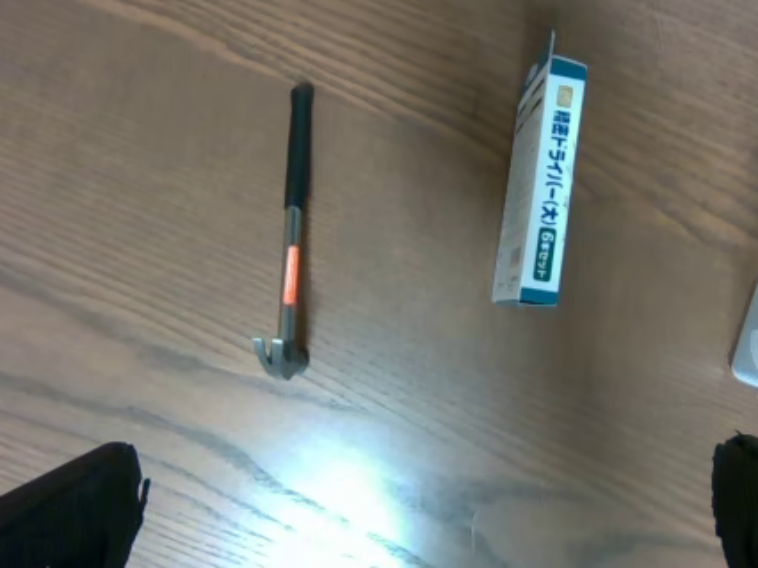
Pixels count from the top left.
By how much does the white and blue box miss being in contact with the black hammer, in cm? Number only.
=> 11
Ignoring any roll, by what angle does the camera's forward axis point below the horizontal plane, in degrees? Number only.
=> 86
